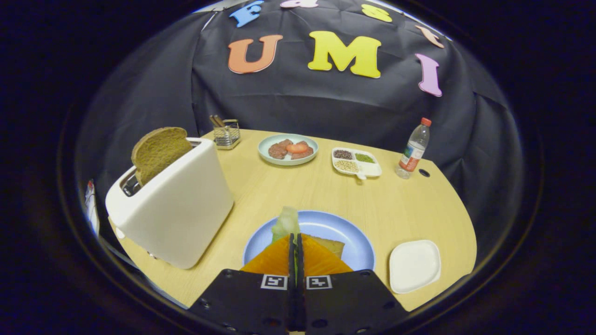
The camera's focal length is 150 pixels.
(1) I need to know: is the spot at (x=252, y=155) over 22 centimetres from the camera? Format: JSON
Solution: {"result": true}
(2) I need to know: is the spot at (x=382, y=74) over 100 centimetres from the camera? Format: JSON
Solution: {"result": false}
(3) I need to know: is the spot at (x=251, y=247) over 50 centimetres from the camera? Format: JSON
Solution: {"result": false}
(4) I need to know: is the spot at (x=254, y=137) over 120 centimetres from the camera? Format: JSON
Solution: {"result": false}
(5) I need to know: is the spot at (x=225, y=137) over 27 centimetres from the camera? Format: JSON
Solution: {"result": true}
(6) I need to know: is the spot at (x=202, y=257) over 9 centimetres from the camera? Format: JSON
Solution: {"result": true}
